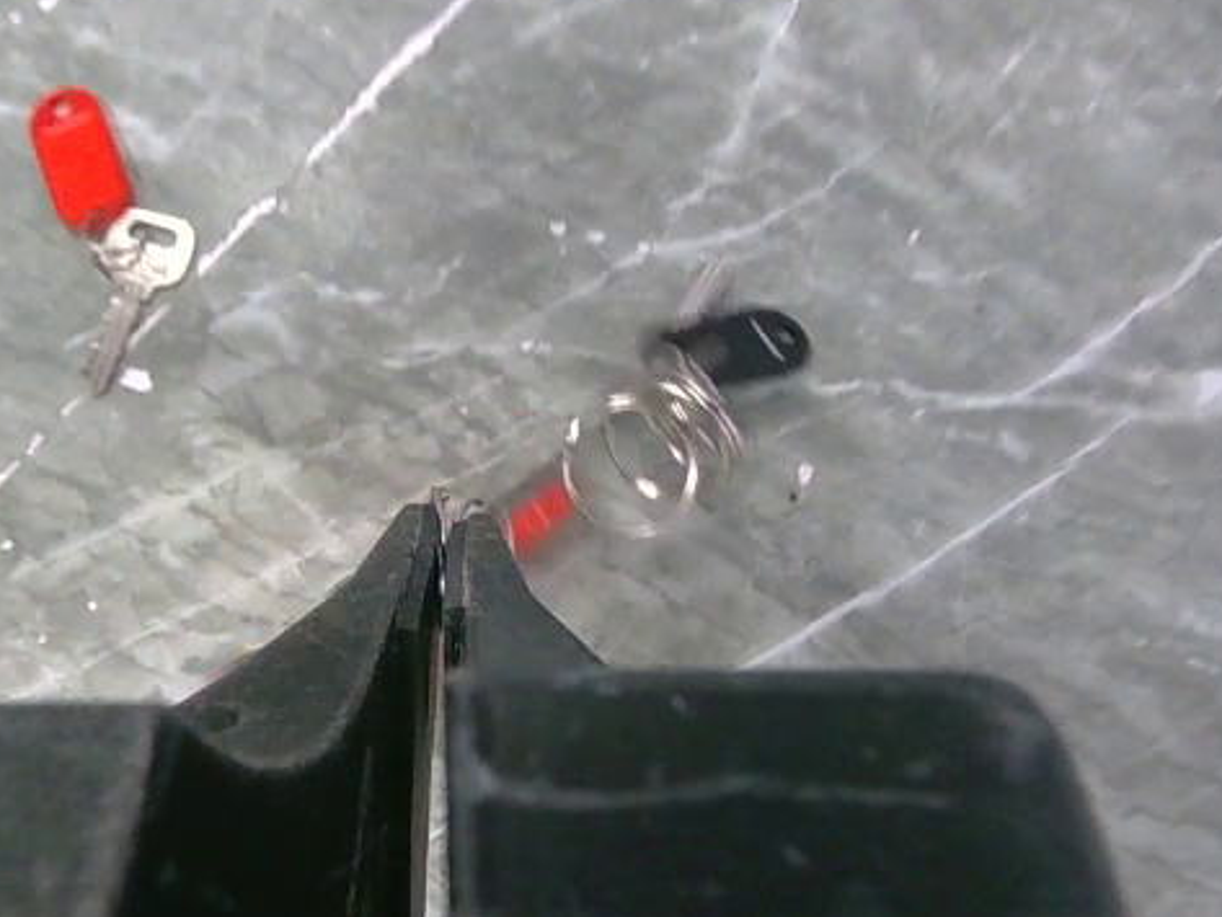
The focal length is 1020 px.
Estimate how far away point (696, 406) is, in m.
0.27
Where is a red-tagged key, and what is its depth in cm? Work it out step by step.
Pixel: (83, 164)
Endpoints: (43, 175), (120, 147)
Size in the image = sqrt((120 - 43)^2 + (175 - 147)^2) = 82 px
Actual size ≈ 2.3 cm
Depth = focal length * actual size / size in the image = 1020 * 2.3 / 82 = 28.6 cm
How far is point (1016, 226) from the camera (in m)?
0.28
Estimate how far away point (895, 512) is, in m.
0.26
